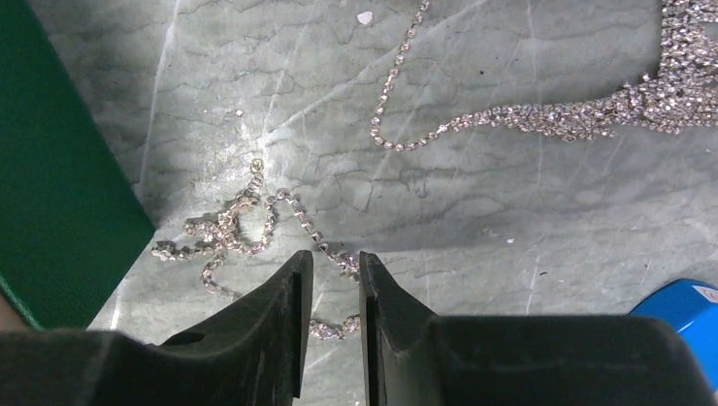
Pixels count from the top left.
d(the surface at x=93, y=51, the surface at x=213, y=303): 4 inches.
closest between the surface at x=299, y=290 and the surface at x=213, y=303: The surface at x=299, y=290.
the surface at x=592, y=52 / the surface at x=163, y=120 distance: 5 inches.
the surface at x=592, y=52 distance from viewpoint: 5 inches.
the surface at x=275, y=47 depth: 5 inches.
